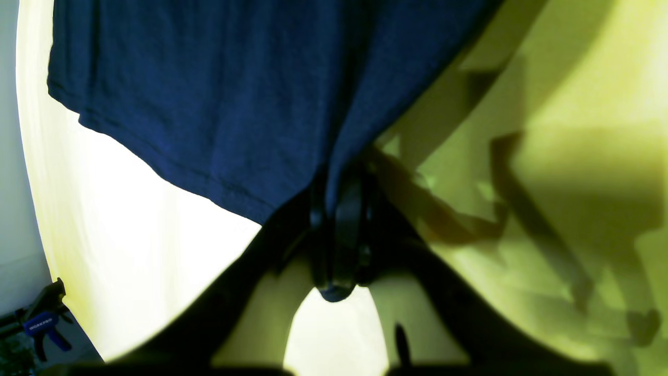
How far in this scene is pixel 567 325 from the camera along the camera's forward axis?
0.341ft

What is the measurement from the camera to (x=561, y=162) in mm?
93

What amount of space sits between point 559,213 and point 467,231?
31mm

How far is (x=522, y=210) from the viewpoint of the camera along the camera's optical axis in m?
0.103

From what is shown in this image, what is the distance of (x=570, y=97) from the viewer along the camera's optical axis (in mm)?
88

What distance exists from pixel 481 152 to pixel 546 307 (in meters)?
0.064

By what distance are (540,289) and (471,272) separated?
24 mm

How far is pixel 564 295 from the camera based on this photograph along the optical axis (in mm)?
102

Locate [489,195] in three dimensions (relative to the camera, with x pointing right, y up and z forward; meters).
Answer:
(0.057, -0.002, 0.108)

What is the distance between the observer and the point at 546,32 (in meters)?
0.087

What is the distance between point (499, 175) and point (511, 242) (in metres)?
0.026

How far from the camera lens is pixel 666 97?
7.6 cm

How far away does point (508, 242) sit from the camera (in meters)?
0.108

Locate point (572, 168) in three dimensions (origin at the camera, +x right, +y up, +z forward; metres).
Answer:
(0.076, 0.007, 0.092)

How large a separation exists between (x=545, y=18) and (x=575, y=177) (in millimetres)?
51

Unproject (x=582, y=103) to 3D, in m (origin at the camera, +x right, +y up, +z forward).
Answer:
(0.075, 0.027, 0.086)

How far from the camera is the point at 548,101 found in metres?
0.091
